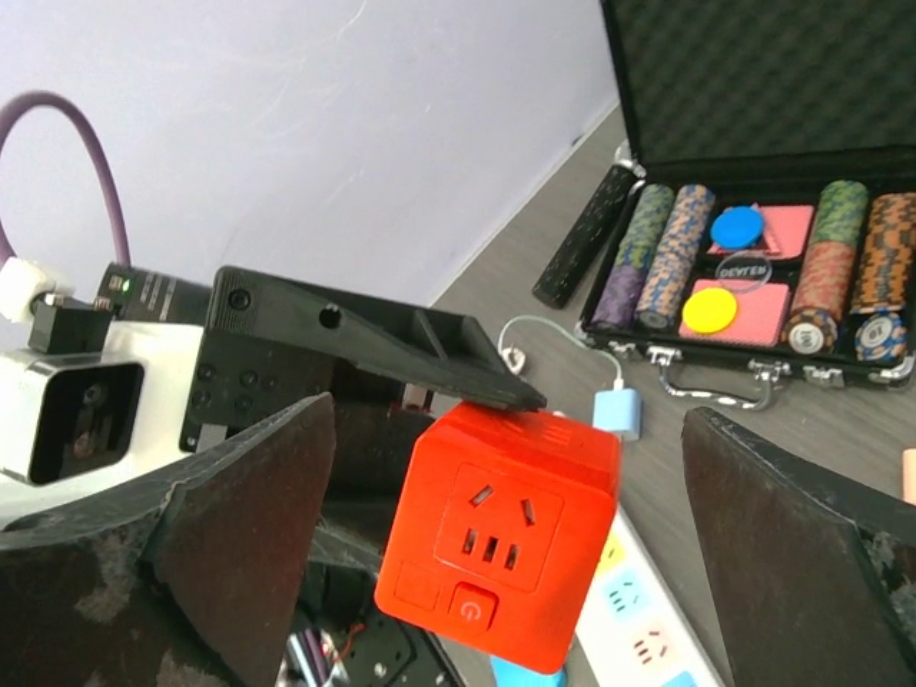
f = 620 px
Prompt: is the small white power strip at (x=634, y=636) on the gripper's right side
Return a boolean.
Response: True

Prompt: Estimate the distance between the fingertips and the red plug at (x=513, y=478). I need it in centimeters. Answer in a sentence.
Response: Measured at the fingertips, my distance to the red plug at (x=513, y=478) is 3.0 cm.

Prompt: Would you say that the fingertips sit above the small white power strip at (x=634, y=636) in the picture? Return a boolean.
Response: True.

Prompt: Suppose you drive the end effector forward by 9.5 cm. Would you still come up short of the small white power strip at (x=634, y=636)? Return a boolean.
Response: False

